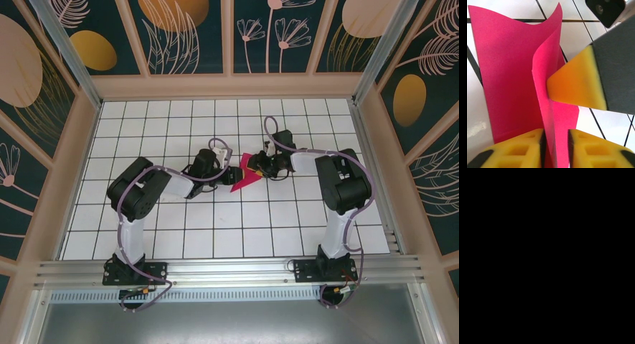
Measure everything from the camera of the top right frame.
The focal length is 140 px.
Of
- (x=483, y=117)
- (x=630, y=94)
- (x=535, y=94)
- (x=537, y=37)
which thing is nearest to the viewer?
(x=630, y=94)

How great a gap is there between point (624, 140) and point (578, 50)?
0.15 meters

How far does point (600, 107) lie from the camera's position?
0.230 feet

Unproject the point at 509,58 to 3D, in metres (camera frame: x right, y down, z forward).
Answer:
(-0.033, -0.020, 0.111)

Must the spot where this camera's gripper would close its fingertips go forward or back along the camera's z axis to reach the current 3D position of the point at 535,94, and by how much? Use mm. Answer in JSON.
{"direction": "forward", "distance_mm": 24}

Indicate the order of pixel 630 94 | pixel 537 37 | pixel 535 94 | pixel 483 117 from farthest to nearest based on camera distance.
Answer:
pixel 537 37
pixel 535 94
pixel 483 117
pixel 630 94

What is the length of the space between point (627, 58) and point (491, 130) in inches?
3.38

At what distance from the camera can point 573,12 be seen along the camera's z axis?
0.22 metres

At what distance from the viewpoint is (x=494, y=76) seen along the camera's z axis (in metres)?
0.10

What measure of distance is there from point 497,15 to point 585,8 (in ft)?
0.68

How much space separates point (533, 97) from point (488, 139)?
4.5cm

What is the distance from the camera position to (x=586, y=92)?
0.07 metres

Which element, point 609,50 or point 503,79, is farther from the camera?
point 503,79

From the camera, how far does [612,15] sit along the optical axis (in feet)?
0.43

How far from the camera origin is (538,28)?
0.14m

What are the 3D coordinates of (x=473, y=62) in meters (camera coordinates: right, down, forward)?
(-0.051, -0.014, 0.092)

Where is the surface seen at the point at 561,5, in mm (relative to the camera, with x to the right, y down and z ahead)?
(15, -113, 199)

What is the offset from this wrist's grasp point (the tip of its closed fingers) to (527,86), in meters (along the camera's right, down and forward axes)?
(-0.024, -0.033, 0.021)

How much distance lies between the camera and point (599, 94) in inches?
2.76

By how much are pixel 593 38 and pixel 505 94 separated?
0.20 m

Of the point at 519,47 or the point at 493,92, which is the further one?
the point at 519,47

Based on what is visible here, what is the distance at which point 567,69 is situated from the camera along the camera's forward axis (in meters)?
0.08

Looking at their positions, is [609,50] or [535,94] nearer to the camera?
[609,50]

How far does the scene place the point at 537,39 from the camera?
140mm

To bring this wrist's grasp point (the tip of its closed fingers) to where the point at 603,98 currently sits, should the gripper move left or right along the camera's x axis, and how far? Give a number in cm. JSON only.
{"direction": "right", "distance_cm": 2.3}

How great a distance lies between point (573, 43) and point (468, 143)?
6.43 inches

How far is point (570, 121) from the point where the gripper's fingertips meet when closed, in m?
0.04
